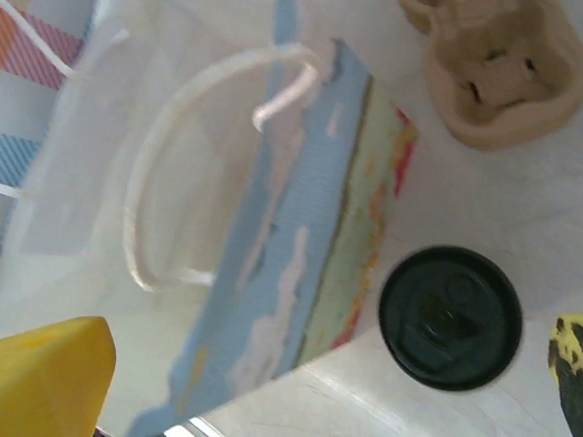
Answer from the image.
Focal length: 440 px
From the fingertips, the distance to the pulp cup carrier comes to 31 cm.
